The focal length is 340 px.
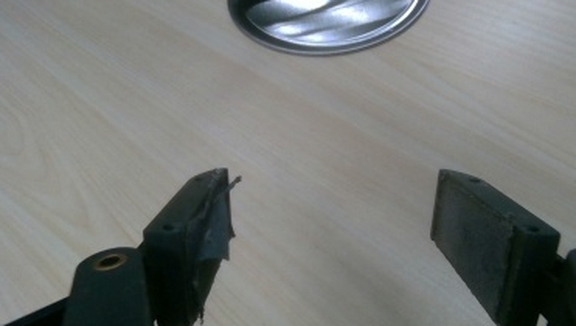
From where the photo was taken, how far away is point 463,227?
0.08 meters

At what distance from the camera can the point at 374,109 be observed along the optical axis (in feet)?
0.61

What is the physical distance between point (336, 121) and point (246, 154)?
0.172 feet

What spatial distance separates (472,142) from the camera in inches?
6.62

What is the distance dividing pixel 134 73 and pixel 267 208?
13.6cm

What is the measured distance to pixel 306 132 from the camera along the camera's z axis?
185mm

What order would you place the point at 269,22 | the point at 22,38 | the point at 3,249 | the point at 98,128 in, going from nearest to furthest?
the point at 3,249, the point at 98,128, the point at 269,22, the point at 22,38

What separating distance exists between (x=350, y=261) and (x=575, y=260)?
95 mm

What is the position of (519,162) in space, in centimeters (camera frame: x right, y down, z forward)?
(11.3, 0.0, 15.9)

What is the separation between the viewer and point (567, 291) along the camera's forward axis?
58 mm

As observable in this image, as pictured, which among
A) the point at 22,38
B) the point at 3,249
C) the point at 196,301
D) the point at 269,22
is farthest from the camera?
the point at 22,38

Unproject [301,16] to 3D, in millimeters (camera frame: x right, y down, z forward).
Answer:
(10, -98, 226)

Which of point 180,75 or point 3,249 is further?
point 180,75

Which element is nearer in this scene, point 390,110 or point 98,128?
point 390,110

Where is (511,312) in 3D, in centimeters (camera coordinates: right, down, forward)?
(4.6, 3.1, 6.8)

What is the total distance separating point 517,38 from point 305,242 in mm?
178

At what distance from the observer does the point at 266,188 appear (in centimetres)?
17.2

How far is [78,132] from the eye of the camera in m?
0.21

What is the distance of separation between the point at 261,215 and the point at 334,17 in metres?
0.14

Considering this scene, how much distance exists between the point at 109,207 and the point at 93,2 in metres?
0.18

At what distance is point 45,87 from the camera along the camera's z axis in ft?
0.76

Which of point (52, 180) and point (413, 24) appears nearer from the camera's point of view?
point (52, 180)

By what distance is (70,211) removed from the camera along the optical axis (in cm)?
18.1
